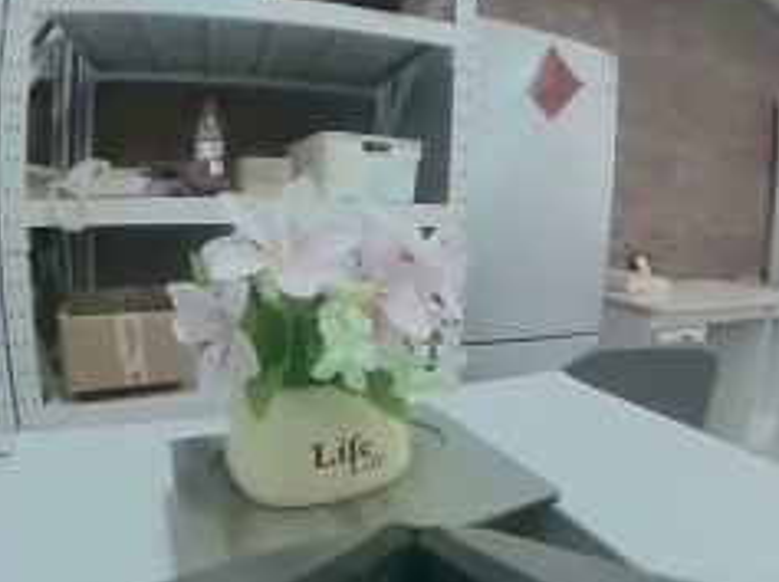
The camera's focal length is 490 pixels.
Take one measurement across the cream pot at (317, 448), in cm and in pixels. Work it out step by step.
Actual span ≈ 11.9 cm
Edge pixels: (224, 444), (408, 451)
Span in pixels = √((408 - 224)² + (451 - 444)²) = 184 px
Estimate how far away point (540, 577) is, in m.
0.08
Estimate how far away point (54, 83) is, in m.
1.23
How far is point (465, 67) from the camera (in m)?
1.08
